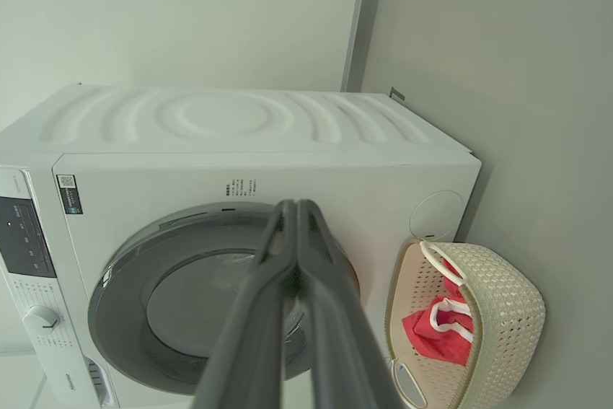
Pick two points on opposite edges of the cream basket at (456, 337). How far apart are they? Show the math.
Actual size ≈ 25.7 cm
Endpoints: (386, 323), (532, 352)
Size in the image = √((532 - 386)² + (352 - 323)²) = 149 px
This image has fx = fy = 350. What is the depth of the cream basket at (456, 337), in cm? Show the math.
Distance from the camera = focal length × actual size / size in the image = 350 × 25.7 / 149 = 60.4 cm
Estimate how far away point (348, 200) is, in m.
0.579
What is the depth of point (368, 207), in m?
0.591
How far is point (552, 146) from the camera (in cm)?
50.3
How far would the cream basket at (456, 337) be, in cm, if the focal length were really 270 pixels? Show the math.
Distance from the camera = focal length × actual size / size in the image = 270 × 25.7 / 149 = 46.6 cm
